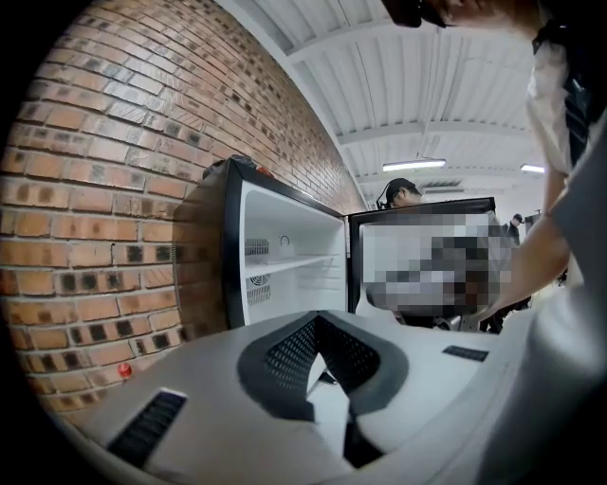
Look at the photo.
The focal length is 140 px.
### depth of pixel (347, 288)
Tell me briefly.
468 millimeters.

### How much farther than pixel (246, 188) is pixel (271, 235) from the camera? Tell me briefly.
Close to 326 millimeters.

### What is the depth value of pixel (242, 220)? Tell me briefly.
Maybe 153 millimeters.

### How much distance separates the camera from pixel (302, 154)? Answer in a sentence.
Its depth is about 954 millimeters.

